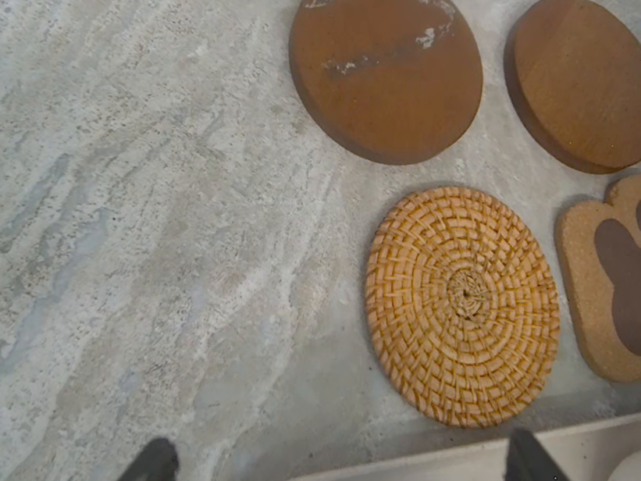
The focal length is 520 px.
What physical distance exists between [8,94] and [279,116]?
0.383 feet

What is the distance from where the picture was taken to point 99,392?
8.39 inches

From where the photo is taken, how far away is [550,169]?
0.981 ft

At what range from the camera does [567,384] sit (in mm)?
275

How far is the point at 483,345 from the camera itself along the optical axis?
0.849 ft

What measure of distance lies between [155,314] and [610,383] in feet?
0.76

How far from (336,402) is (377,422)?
0.02m

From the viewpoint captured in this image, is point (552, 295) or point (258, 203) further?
point (552, 295)

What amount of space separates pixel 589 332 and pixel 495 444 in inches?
3.19

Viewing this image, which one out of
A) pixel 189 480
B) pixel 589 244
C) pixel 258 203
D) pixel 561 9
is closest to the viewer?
pixel 189 480

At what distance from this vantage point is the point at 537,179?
0.968 feet

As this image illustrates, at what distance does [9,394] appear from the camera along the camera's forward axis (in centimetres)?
20.4

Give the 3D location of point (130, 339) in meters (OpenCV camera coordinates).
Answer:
(-0.075, 0.035, 0.219)

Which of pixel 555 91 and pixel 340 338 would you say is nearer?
pixel 340 338

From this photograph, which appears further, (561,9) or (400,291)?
(561,9)

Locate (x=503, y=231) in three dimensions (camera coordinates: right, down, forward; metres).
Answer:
(0.096, -0.006, 0.275)

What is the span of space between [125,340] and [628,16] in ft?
1.21

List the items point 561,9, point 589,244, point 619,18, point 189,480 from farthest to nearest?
1. point 619,18
2. point 561,9
3. point 589,244
4. point 189,480

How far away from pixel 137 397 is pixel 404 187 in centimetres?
15.0

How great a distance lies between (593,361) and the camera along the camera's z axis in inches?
10.91

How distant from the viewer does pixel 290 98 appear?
0.845ft

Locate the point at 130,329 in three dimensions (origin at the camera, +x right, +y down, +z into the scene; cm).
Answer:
(-7.6, 3.1, 22.0)

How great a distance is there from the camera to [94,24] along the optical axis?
0.772ft
